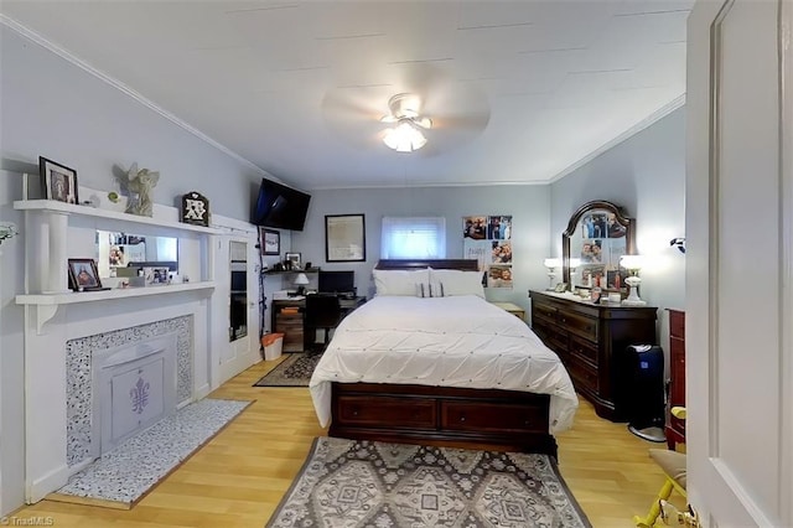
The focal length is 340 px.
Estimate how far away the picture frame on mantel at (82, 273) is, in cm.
213.7
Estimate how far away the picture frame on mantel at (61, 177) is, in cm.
194.7
